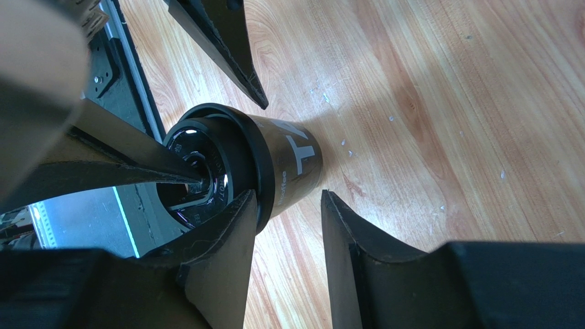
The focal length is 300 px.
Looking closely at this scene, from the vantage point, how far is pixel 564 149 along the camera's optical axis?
0.518ft

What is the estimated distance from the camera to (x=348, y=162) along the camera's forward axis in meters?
0.230

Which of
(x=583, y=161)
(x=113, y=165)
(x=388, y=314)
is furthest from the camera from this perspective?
(x=583, y=161)

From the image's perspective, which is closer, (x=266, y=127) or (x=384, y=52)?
(x=266, y=127)

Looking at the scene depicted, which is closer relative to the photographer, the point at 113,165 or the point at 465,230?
the point at 113,165

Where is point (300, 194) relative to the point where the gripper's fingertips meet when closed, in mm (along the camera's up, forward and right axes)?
(-5, 62, 9)

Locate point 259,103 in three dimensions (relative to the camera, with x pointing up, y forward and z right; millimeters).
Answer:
(33, 164, -16)

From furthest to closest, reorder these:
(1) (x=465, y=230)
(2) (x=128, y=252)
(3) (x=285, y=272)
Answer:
(2) (x=128, y=252) → (3) (x=285, y=272) → (1) (x=465, y=230)

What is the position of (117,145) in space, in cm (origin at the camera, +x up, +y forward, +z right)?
(0.7, 11.6, -6.8)

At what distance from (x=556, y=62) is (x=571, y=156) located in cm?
5.0

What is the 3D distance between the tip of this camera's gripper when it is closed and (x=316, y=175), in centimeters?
8.4

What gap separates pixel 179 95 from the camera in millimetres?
336

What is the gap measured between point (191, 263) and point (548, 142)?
0.195 metres

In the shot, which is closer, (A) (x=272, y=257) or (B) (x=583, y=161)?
(B) (x=583, y=161)

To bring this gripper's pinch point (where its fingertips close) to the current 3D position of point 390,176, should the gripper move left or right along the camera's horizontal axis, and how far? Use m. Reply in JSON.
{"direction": "right", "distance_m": 0.074}

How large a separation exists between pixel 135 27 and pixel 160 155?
1.013 ft

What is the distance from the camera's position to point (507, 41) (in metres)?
0.165

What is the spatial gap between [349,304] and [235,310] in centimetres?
4.0

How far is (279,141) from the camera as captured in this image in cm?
17.9

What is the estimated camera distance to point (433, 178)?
197 mm

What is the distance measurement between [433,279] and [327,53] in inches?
8.43

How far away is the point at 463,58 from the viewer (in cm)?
17.7

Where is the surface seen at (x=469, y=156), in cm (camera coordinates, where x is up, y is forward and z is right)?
(0.4, 18.3, 11.3)

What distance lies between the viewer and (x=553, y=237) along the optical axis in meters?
0.166

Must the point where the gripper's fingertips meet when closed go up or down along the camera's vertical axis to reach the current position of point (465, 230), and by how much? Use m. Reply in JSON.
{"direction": "down", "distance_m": 0.027}

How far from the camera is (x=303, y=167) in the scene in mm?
203

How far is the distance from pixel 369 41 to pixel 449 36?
0.168 ft
